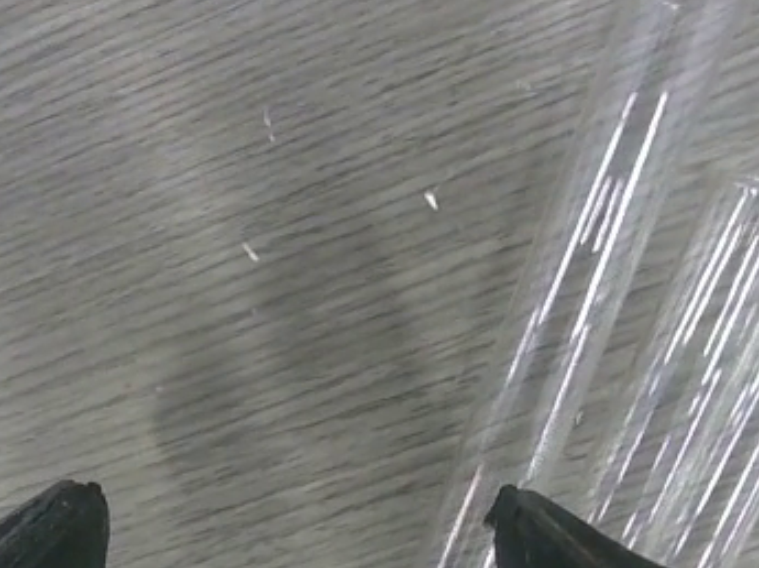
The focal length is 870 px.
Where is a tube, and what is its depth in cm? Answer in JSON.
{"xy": [683, 9], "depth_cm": 14.4}
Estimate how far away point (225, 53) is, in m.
0.153
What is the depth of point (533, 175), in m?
0.154
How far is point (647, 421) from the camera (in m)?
0.163
